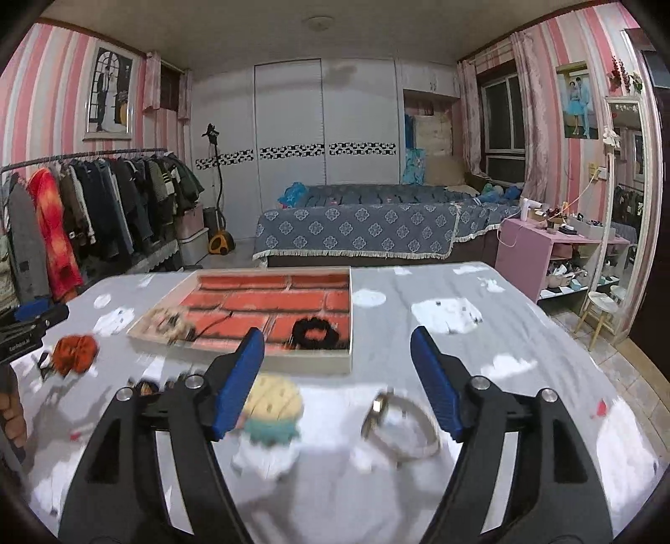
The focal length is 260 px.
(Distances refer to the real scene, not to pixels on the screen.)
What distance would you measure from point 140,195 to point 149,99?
1364 mm

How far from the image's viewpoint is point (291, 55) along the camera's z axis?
8.713 feet

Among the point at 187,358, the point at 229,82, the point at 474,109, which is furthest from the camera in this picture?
the point at 229,82

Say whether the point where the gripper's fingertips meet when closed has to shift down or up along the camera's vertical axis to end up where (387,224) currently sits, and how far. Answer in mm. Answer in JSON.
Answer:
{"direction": "up", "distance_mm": 291}

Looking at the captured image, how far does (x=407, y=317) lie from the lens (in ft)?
1.210

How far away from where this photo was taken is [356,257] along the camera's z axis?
1616mm

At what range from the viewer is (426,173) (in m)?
3.335

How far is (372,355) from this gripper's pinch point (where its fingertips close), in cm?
19.3

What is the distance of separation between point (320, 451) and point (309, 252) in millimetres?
1435

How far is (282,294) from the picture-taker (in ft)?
1.534

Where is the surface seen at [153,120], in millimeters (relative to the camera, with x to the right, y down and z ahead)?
(-2162, -1742, 2142)

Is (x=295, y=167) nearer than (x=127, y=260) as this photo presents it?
No

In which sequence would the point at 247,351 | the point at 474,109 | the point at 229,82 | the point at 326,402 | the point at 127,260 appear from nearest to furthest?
the point at 247,351
the point at 326,402
the point at 127,260
the point at 474,109
the point at 229,82

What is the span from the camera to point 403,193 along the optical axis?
117.21 inches

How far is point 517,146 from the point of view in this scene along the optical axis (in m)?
2.187

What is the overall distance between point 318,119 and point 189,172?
1826mm

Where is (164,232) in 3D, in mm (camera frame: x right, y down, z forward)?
(-1785, -356, 2286)

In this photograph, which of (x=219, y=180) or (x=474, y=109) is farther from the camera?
(x=219, y=180)

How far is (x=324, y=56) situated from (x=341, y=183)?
1.913 m

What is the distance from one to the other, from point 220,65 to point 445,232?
3715mm

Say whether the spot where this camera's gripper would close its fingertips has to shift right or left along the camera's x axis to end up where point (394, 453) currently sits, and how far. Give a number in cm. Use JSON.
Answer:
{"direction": "right", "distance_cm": 4.7}

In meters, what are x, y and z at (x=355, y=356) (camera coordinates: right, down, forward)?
(0.026, 0.111, 0.305)

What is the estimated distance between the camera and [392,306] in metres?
0.403

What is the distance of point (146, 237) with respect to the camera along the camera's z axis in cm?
161.1

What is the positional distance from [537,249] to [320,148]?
288.2 cm

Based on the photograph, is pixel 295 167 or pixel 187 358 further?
pixel 295 167

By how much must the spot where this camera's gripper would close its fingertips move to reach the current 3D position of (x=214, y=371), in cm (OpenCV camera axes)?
(-4.1, -0.1, -5.4)
